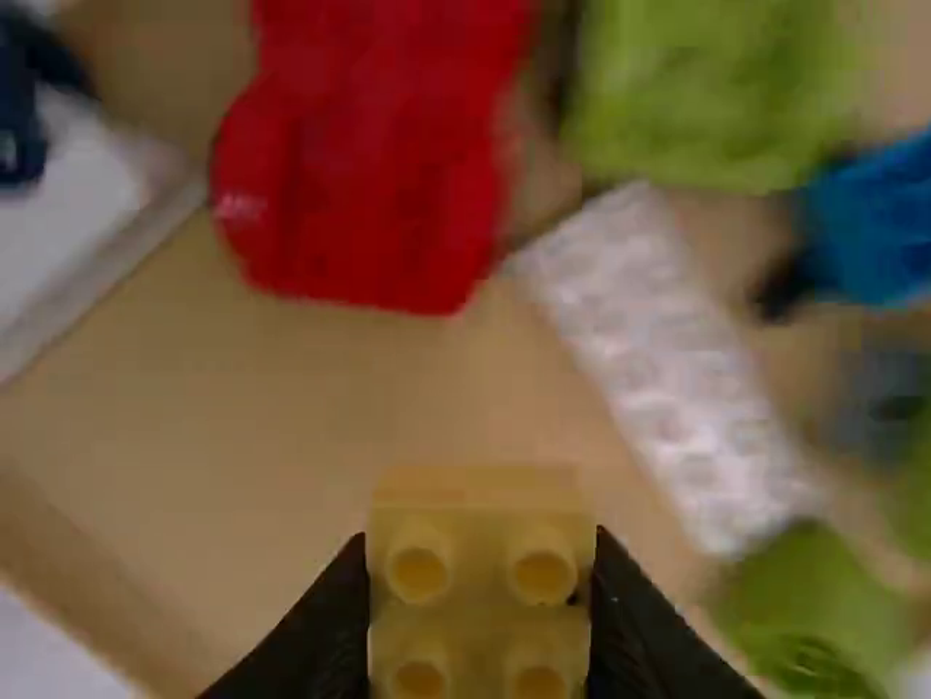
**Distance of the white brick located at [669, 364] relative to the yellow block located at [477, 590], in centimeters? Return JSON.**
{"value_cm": 9.3}

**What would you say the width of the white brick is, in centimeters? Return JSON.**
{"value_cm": 4.2}

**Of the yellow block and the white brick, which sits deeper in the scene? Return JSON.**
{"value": "white brick"}

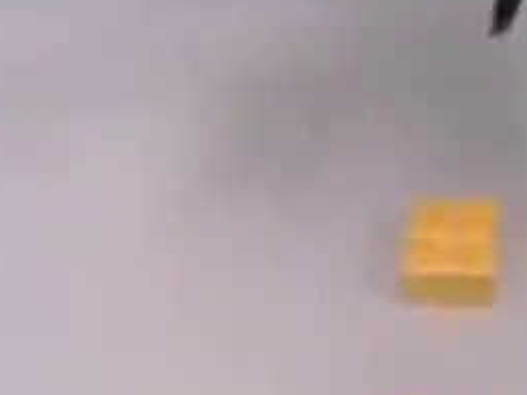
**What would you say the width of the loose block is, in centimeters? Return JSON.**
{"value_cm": 3.5}

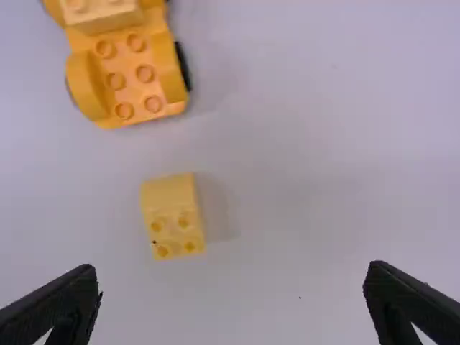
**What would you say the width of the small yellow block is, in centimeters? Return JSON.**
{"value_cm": 3.2}

